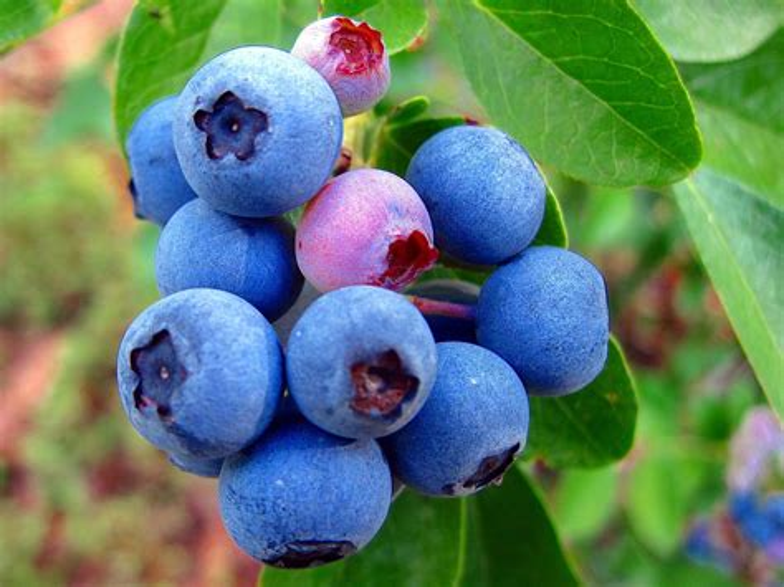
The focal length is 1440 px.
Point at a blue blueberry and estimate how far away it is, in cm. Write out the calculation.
Pixel: (257, 131)
Opposite edges: (253, 47), (262, 215)
Size in the image = sqrt((262 - 253)^2 + (215 - 47)^2) = 168 px
True size: about 1.5 cm
Distance from the camera = focal length * true size / size in the image = 1440 * 1.5 / 168 = 12.9 cm
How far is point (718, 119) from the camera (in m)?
0.18
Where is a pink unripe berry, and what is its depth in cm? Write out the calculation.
Pixel: (364, 233)
Opposite edges: (296, 242), (430, 224)
Size in the image = sqrt((430 - 296)^2 + (242 - 224)^2) = 135 px
True size: about 1.2 cm
Distance from the camera = focal length * true size / size in the image = 1440 * 1.2 / 135 = 12.8 cm
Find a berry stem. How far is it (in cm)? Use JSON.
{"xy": [444, 308], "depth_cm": 14.2}
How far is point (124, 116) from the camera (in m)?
0.17
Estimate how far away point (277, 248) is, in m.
0.14
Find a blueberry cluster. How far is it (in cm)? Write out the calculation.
Pixel: (351, 305)
Opposite edges: (232, 52), (425, 493)
Size in the image = sqrt((425 - 232)^2 + (493 - 52)^2) = 481 px
True size: about 4.3 cm
Distance from the camera = focal length * true size / size in the image = 1440 * 4.3 / 481 = 12.9 cm
